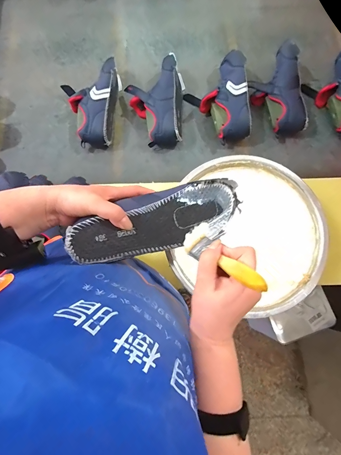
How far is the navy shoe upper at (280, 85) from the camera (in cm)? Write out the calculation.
Edges: (282, 43), (294, 135)
True size across the view ≈ 26.4 cm
Size in pixels = √((294 − 282)² + (135 − 43)²) = 93 px
Focal length ≈ 250 px
Depth = focal length × true size ÷ size in pixels = 250 × 26.4 ÷ 93 = 71.0 cm
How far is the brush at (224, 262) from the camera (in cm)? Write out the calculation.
Edges: (194, 227), (261, 292)
True size across the view ≈ 11.5 cm
Size in pixels = √((261 − 194)² + (292 − 227)²) = 93 px
Depth = focal length × true size ÷ size in pixels = 250 × 11.5 ÷ 93 = 30.9 cm
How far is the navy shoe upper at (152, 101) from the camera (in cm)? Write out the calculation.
Edges: (173, 53), (150, 147)
True size across the view ≈ 27.2 cm
Size in pixels = √((173 − 150)² + (147 − 53)²) = 97 px
Depth = focal length × true size ÷ size in pixels = 250 × 27.2 ÷ 97 = 70.1 cm
